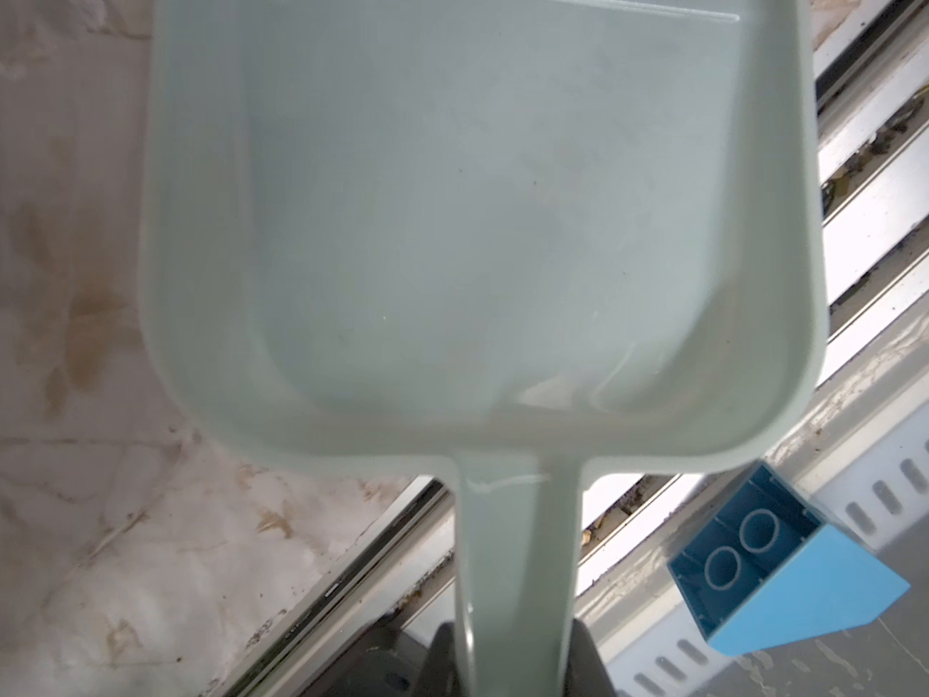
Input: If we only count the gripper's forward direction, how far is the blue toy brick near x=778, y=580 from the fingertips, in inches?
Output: 1.4 in.
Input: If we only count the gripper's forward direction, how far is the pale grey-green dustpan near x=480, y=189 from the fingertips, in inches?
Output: 2.1 in.
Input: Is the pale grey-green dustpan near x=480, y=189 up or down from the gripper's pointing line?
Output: Up.
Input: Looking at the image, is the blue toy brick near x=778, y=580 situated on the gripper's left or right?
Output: Right.
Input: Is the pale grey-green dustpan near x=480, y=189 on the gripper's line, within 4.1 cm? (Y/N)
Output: N.
